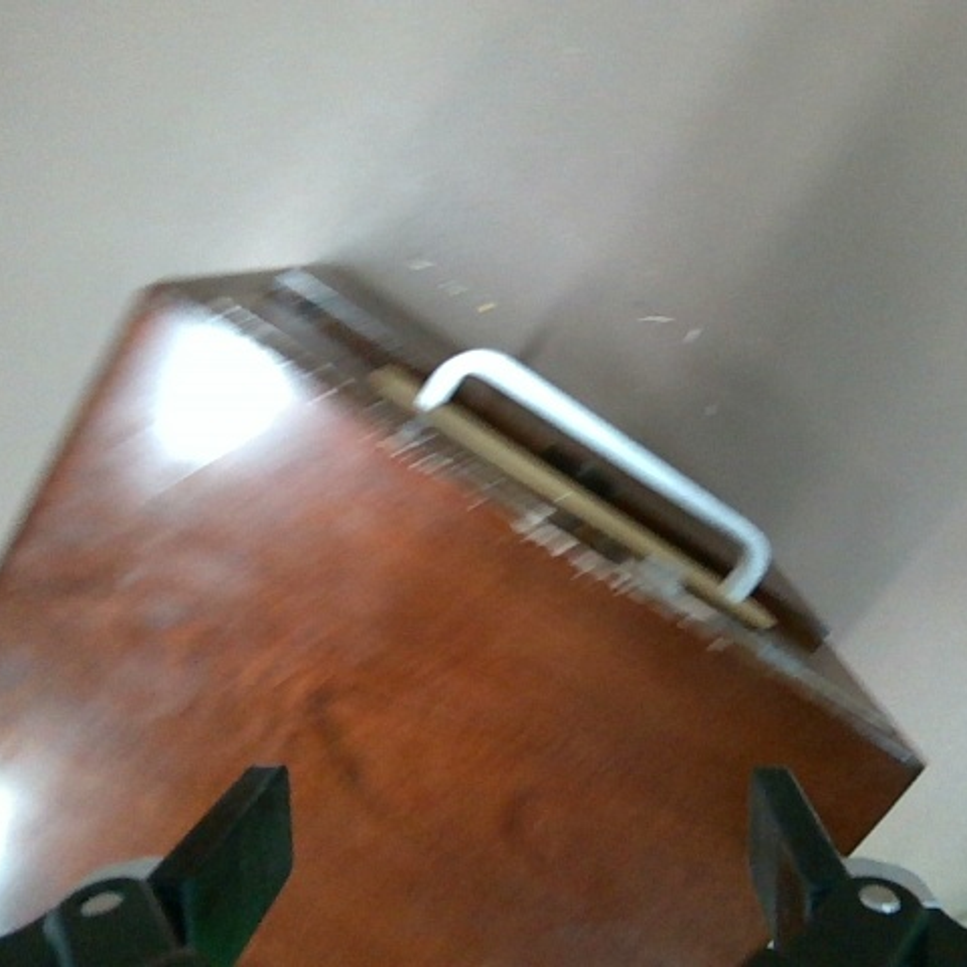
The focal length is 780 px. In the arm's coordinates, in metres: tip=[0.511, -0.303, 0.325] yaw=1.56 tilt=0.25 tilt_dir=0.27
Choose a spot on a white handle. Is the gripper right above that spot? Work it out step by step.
White handle: pixel (498, 371)
Going straight down, the gripper lands at: (516, 560)
Gap right in the picture ≈ -0.005 m
Gap up in the picture ≈ 0.057 m
Picture right, in the arm's axes = (cos(yaw), sin(yaw)) = (cos(1.56), sin(1.56)) = (0.011, 1.000)
Picture up, in the arm's axes = (-sin(yaw), cos(yaw)) = (-1.000, 0.011)
Move = gap right · picture right + gap up · picture up = -0.005 · (0.011, 1.000) + 0.057 · (-1.000, 0.011) = (-0.057, -0.004) m
Goal = tip + move = (0.511, -0.303) + (-0.057, -0.004) = (0.454, -0.307) m
Length of the move = √((-0.057)² + (-0.004)²) = 0.057 m
Lined up (within 0.02 m)? 0.057 ≥ 0.02, so no
